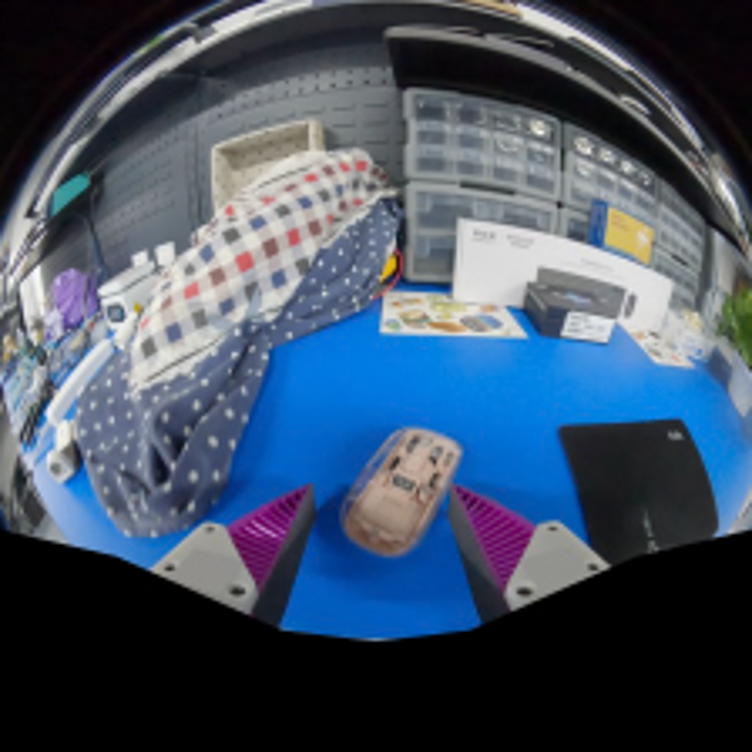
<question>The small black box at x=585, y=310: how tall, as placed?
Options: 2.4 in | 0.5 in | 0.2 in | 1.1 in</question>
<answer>2.4 in</answer>
